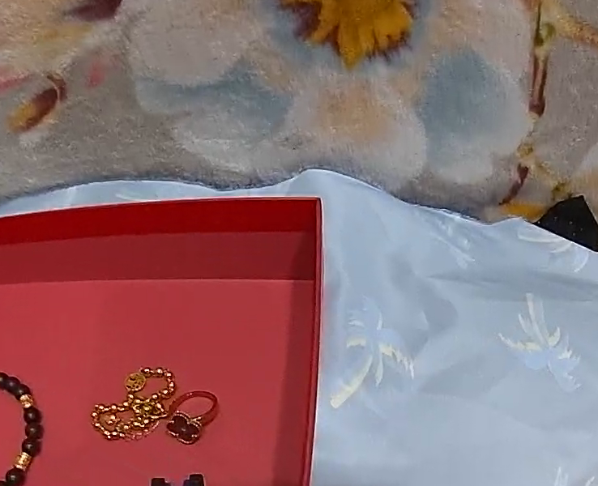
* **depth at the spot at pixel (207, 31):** 25.0 centimetres
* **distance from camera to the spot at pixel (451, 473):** 17.8 centimetres
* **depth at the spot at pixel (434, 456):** 18.4 centimetres
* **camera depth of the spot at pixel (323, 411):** 19.7 centimetres
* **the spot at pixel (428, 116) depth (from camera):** 27.8 centimetres
